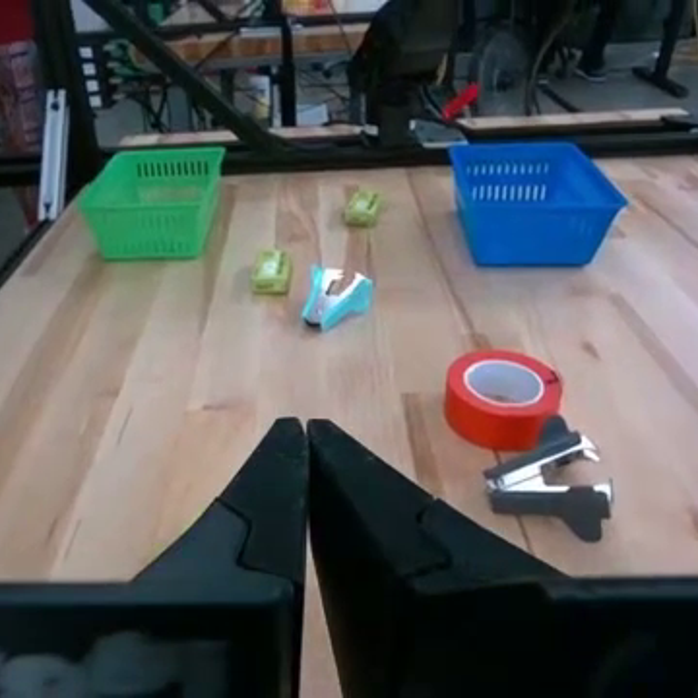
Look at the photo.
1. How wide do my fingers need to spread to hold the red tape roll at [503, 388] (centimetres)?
5.9
